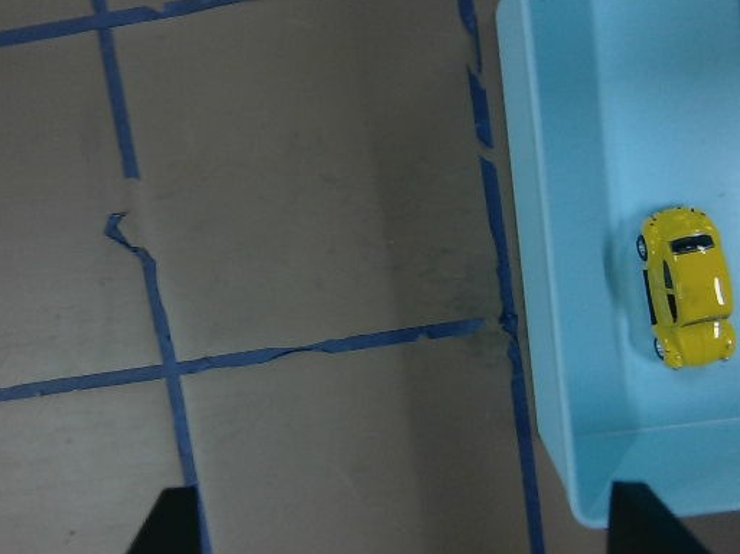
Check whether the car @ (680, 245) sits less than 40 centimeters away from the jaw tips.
yes
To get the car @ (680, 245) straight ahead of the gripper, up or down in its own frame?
up
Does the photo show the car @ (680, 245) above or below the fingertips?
above
